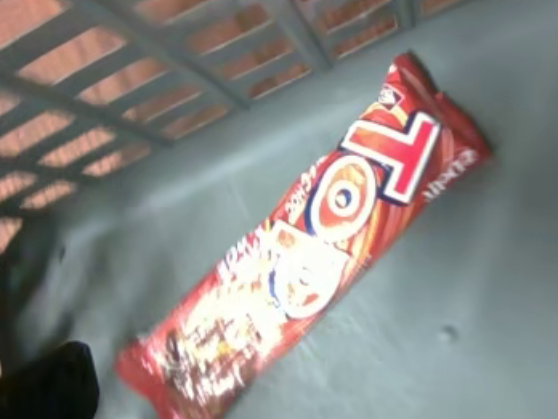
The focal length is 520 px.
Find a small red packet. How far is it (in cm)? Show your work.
Position in the image: (414, 145)
Edges: (151, 401), (449, 101)
Size in pixels = √((449 − 151)² + (401 − 101)²) = 423 px
Physical size ≈ 18.0 cm
Distance from the camera = focal length × physical size ÷ size in pixels = 520 × 18.0 ÷ 423 = 22.1 cm
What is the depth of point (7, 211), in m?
0.217
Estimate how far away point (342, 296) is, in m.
0.218
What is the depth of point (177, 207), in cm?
23.3
